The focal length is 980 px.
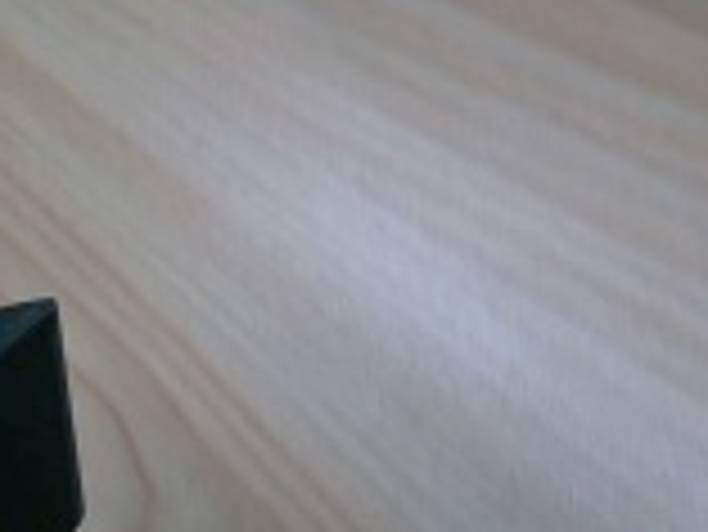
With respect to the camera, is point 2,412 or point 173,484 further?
point 173,484

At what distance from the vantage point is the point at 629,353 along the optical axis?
5.64 inches

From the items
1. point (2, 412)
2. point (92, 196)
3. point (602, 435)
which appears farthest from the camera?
point (92, 196)

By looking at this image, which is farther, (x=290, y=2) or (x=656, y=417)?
(x=290, y=2)

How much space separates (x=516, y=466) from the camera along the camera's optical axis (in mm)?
134

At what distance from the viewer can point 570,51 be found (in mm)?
186

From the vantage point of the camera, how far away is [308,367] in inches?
5.80

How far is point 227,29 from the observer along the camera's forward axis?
0.20 m

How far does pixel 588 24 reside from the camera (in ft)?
0.62

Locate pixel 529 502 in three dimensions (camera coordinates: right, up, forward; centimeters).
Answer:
(2.4, -3.2, 13.1)

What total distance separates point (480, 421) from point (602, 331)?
0.95 inches

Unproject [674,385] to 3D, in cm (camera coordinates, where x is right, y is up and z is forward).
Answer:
(4.7, -1.7, 13.9)

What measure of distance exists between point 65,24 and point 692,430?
0.475ft

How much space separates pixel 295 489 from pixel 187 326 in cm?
3.3

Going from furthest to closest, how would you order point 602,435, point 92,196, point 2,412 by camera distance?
point 92,196, point 602,435, point 2,412

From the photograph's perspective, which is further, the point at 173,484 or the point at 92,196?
the point at 92,196

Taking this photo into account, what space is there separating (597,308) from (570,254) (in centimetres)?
1.1

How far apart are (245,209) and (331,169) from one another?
0.054 feet

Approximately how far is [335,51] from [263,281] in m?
0.06

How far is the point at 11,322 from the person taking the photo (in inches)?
3.42

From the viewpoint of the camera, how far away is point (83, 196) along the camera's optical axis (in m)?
0.17

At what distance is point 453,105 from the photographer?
0.18m

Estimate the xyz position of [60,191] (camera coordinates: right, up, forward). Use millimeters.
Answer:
(-50, 13, 175)
